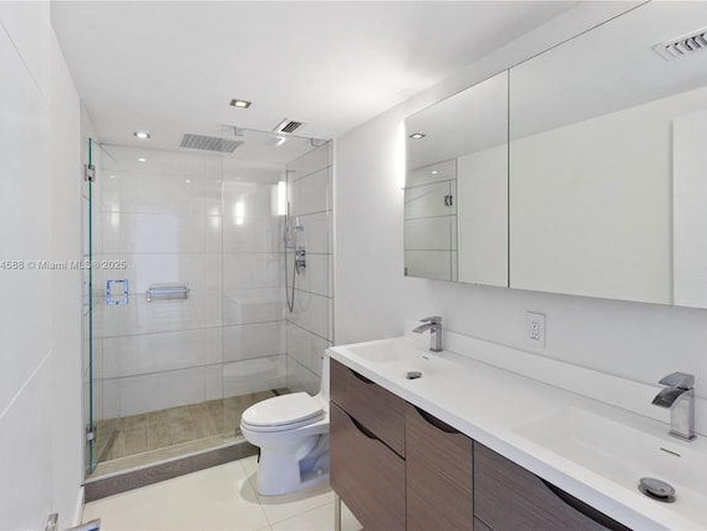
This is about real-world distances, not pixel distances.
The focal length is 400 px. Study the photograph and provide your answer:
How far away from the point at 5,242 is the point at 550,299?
5.24 ft

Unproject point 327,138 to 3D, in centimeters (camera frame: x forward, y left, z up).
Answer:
(310, 19, 97)

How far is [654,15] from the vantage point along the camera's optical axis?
1189 millimetres

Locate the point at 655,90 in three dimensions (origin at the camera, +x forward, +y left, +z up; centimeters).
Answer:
(118, -91, 53)

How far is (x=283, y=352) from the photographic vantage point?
3263 millimetres

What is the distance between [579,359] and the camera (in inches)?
56.7

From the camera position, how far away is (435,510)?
1.34 metres

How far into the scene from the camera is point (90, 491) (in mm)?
2398

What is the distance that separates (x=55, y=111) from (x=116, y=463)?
2.15 meters

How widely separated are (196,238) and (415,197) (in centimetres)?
217

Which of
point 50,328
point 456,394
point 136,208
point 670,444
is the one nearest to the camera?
point 50,328

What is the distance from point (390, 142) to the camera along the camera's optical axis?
245 centimetres

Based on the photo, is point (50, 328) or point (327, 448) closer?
point (50, 328)

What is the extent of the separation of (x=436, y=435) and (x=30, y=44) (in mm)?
1392

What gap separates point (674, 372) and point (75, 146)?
9.06 ft

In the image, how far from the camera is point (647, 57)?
120 cm

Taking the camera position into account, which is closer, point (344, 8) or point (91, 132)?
point (344, 8)

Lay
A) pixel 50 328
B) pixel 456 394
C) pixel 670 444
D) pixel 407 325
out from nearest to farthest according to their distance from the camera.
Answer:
pixel 50 328 → pixel 670 444 → pixel 456 394 → pixel 407 325

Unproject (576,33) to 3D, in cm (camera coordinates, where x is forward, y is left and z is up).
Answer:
(146, -82, 86)

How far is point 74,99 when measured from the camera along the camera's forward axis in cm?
211

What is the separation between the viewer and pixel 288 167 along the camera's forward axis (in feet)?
10.6

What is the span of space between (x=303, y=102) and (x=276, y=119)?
36cm
